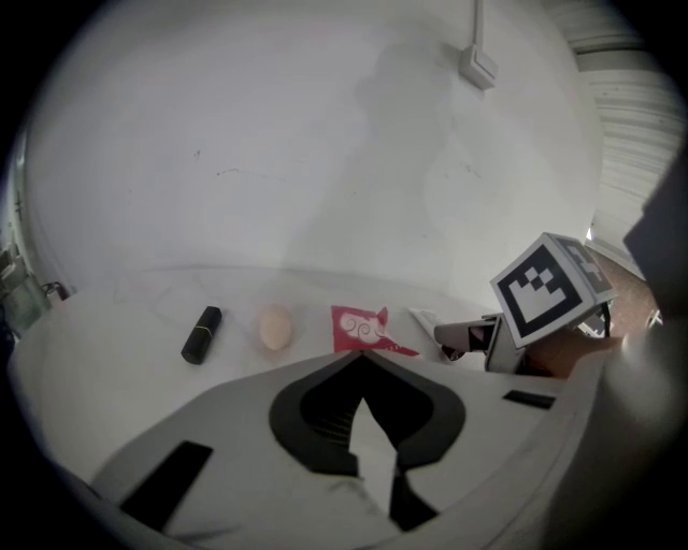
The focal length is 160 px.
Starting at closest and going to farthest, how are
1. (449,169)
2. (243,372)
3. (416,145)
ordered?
(243,372) → (416,145) → (449,169)

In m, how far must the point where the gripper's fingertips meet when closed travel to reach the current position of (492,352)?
0.114

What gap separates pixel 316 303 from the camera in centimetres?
25.3

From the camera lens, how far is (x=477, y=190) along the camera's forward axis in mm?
313

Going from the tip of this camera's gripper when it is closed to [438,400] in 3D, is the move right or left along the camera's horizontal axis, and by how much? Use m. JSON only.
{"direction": "right", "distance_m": 0.025}

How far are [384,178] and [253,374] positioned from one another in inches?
13.99

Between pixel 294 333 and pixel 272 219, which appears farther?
pixel 272 219

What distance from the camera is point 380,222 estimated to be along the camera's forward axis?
1.040ft

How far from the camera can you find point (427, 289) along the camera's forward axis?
402mm

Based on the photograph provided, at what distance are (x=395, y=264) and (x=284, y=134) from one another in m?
0.341

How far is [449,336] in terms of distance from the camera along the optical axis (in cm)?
17.2

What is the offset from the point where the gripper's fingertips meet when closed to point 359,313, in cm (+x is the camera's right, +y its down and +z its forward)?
(0.3, 0.2, 10.2)

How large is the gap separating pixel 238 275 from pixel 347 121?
0.338m

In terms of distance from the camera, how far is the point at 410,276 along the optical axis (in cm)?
38.5

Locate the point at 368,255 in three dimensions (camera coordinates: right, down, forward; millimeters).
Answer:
(37, -36, 343)

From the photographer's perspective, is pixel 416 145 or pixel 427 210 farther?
pixel 427 210

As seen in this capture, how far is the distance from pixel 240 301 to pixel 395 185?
338 mm

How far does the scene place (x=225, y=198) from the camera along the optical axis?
9.32 inches

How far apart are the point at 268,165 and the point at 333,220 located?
0.509 ft

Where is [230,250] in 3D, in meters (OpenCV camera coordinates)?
(-0.241, -0.043, 0.279)

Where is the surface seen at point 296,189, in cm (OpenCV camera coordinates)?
(-9.8, -14.7, 26.2)

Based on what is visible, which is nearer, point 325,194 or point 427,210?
point 325,194

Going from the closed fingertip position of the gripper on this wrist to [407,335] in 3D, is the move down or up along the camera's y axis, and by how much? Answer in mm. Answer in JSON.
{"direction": "down", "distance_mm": 46}

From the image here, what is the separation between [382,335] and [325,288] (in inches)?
5.68

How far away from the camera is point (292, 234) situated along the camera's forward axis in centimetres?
29.5

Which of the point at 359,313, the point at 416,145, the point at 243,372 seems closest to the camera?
the point at 243,372

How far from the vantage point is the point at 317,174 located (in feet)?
0.846
